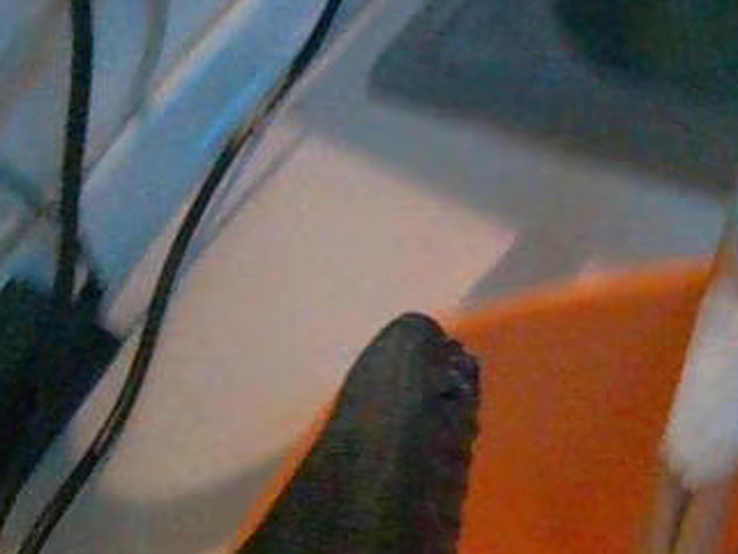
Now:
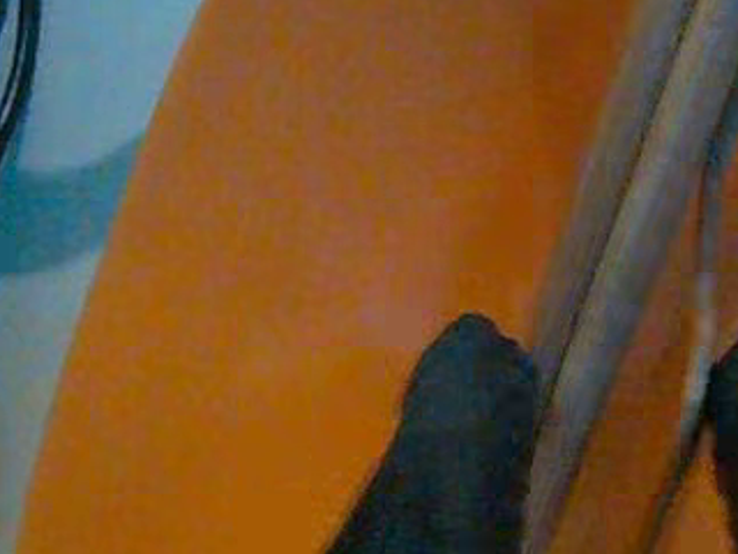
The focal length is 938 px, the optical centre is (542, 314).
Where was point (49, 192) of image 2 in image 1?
[124, 516]
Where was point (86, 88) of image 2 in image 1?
[179, 430]
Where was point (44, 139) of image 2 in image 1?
[130, 467]
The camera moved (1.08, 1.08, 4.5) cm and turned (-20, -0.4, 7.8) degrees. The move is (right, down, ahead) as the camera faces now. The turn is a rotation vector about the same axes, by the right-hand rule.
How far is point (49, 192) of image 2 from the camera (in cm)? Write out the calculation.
Match in image 1: (124, 516)
Lens distortion: small
Corrected for the turn = (124, 516) rotated by (20, 0.4, -7.8) degrees = (150, 239)
Disparity in x = 150 - 49 = 101 px
Pixels from centre = 150 - 542 = -392 px
Depth = (focal length × move right - pixels from centre × move ahead) / disparity = (938 × 1.08 - (-392) × 4.5) / 101 = (1013.04 - (-1764)) / 101 = 2777.04 / 101 = 27.5 cm
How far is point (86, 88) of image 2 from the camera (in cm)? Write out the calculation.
Match in image 1: (179, 430)
Lens distortion: small
Corrected for the turn = (179, 430) rotated by (20, 0.4, -7.8) degrees = (180, 148)
Disparity in x = 180 - 86 = 94 px
Pixels from centre = 180 - 542 = -362 px
Depth = (focal length × move right - pixels from centre × move ahead) / disparity = (938 × 1.08 - (-362) × 4.5) / 94 = (1013.04 - (-1629)) / 94 = 2642.04 / 94 = 28.1 cm
